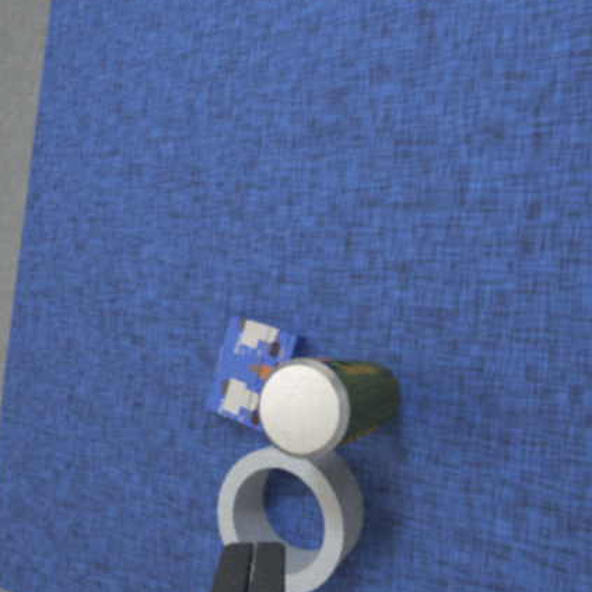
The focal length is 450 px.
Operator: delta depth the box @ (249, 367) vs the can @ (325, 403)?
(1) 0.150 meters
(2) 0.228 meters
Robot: 1
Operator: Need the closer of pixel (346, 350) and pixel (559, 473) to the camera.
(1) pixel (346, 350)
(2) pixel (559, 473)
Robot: 2
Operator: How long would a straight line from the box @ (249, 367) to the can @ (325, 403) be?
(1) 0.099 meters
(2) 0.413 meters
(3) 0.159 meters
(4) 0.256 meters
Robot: 3
